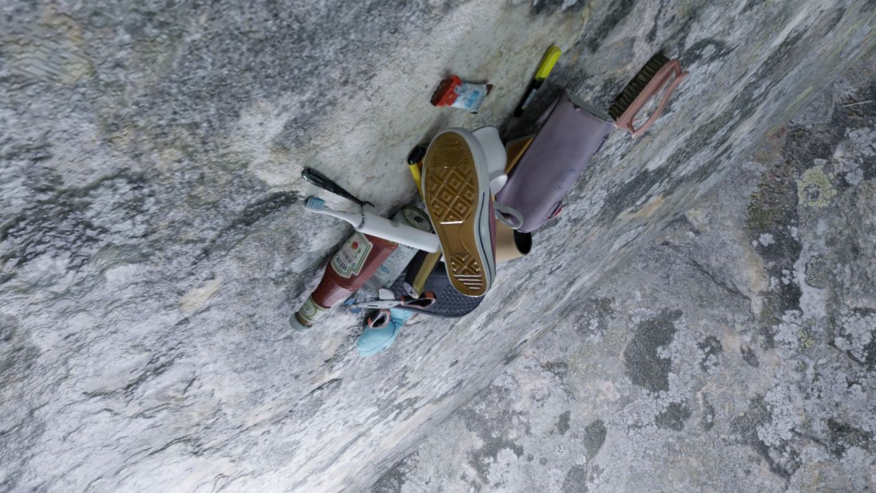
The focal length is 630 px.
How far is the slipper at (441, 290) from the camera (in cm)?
112.4
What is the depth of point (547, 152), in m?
0.878
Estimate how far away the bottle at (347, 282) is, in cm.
88.6
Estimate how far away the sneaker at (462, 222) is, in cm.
84.4
